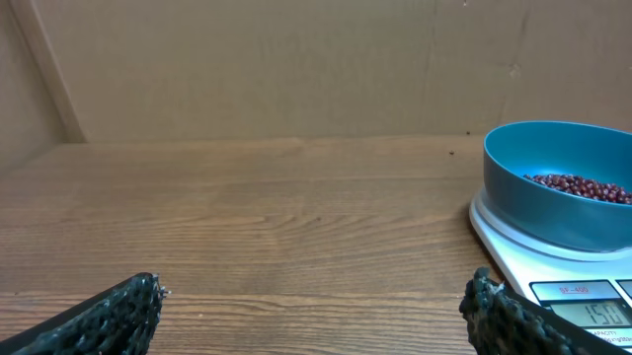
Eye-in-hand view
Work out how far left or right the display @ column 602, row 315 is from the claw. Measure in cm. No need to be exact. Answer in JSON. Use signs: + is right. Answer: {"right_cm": 22}
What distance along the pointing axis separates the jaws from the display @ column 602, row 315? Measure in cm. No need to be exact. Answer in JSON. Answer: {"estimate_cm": 10}
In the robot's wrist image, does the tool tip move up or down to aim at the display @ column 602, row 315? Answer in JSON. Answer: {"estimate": "down"}
